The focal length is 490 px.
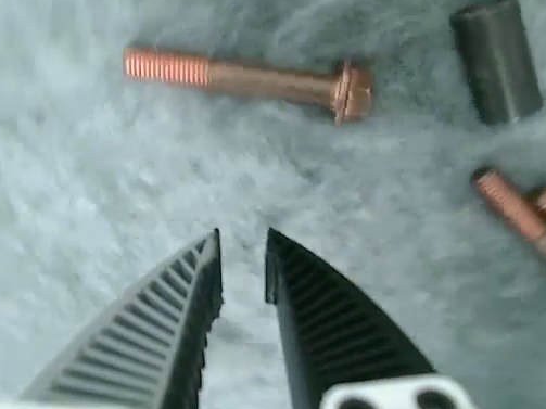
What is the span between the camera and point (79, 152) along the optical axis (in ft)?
0.543

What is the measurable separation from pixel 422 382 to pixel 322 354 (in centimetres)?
2.0

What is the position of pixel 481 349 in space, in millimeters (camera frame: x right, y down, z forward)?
(77, 54, 183)

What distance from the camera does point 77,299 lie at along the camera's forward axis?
184mm

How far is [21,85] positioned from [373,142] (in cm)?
11.6

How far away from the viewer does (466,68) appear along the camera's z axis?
0.147 meters

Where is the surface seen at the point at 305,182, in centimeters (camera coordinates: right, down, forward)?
(1.1, -0.7, 16.5)

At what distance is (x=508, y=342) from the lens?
0.181m

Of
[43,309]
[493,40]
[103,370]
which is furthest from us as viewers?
[43,309]

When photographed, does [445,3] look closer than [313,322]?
No

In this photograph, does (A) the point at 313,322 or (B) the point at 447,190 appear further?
(B) the point at 447,190

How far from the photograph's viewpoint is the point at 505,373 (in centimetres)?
18.6

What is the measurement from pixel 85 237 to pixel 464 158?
0.133 metres

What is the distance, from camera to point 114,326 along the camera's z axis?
0.098 m

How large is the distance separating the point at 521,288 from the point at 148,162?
13.7 cm

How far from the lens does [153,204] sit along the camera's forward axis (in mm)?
170

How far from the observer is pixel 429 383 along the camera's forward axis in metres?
0.079

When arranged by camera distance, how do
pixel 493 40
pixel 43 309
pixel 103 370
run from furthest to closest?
pixel 43 309 → pixel 493 40 → pixel 103 370

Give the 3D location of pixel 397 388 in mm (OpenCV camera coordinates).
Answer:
(19, 29, 77)

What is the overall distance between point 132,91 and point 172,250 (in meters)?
0.057

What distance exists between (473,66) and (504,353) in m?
0.107

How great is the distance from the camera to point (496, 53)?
137mm

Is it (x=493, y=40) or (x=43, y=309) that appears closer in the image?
(x=493, y=40)
